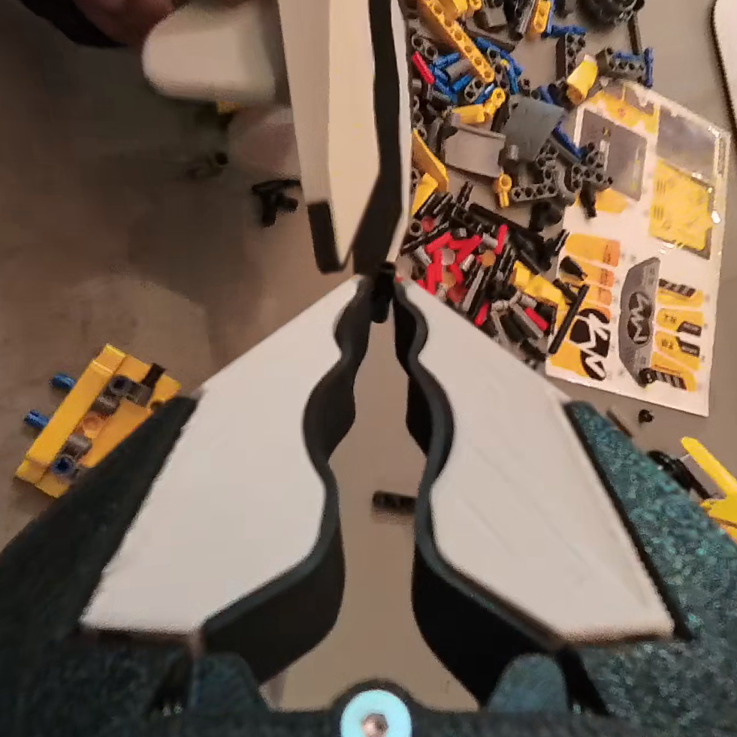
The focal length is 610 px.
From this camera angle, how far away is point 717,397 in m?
0.374

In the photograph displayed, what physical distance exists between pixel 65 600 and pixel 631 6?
1.340 ft

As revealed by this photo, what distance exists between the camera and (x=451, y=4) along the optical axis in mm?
294

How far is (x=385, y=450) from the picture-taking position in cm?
28.3

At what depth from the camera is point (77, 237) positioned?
9.27 inches

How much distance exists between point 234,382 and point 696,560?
0.070 m

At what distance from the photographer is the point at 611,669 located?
6.1cm

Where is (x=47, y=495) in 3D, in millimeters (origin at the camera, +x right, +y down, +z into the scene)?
(-117, 45, 229)

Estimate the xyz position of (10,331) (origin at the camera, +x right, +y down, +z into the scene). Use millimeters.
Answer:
(-130, -15, 226)

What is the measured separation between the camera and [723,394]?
37.6cm

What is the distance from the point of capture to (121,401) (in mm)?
223

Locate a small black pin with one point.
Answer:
(382, 302)

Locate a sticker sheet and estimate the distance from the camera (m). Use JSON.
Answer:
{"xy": [644, 246], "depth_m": 0.355}

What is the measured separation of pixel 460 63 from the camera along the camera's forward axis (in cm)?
30.0

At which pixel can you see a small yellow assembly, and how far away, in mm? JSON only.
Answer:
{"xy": [98, 417], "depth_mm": 223}
